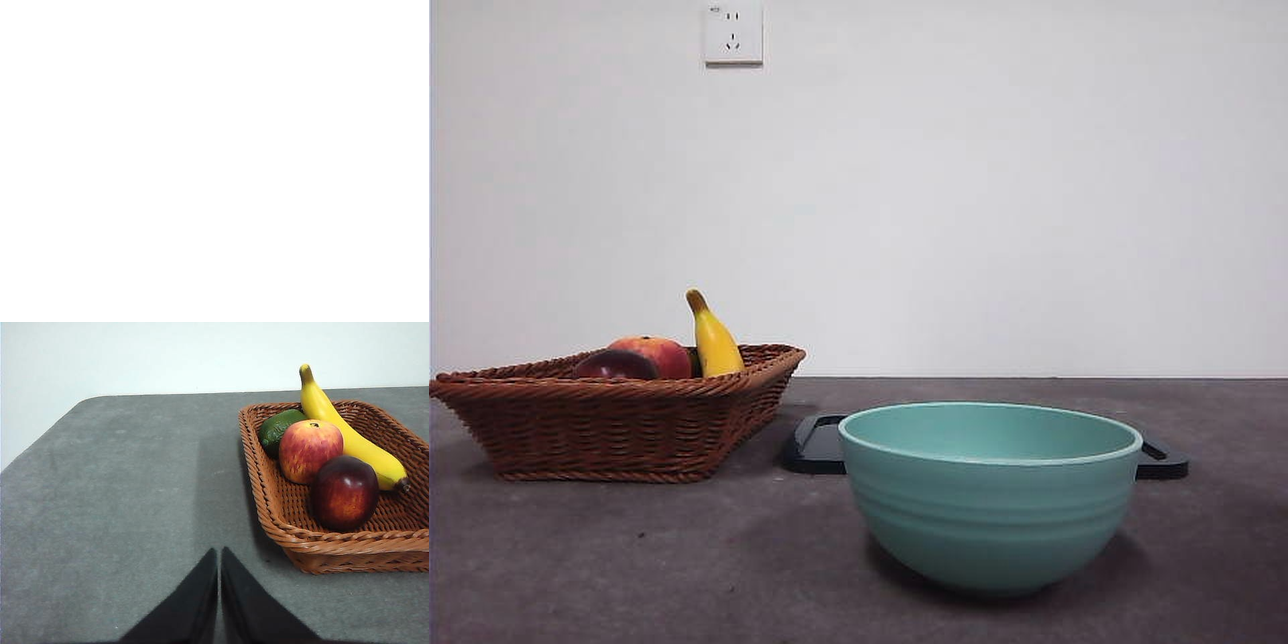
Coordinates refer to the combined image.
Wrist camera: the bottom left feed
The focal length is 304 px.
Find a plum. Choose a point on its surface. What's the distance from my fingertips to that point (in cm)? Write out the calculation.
Where the fingertips would meet: at (222, 556), depth ≈ 12.3 cm
Plum: at (343, 493), depth ≈ 26.5 cm
Ahead = object depth − fingertip depth = 26.5 − 12.3 = 14.2 cm
Right of the fingertips ≈ 10.7 cm
Down from the fingertips ≈ -2.1 cm
Distance = √(ahead² + right² + down²) = √(14.2² + 10.7² + (-2.1)²) = 17.9 cm
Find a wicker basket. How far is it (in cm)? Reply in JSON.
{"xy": [268, 496], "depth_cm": 25.4}
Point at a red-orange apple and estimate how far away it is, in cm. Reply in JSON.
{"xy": [310, 450], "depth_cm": 32.3}
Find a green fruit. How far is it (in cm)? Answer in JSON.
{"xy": [278, 430], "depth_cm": 38.6}
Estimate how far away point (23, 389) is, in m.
0.680
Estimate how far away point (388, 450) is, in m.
0.369
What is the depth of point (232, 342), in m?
0.658
